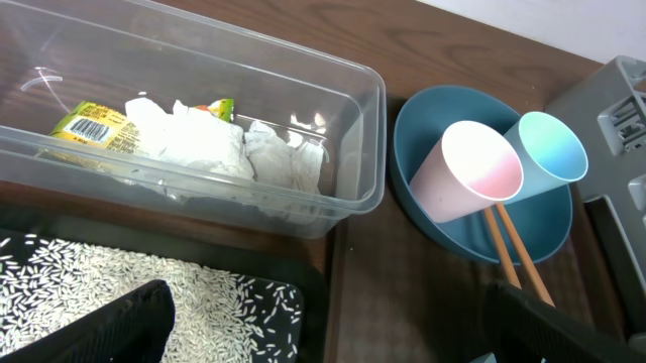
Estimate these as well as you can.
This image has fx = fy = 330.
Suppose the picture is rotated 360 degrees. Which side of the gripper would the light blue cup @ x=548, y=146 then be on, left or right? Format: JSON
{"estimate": "right"}

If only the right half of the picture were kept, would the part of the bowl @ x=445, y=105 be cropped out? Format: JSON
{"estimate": "no"}

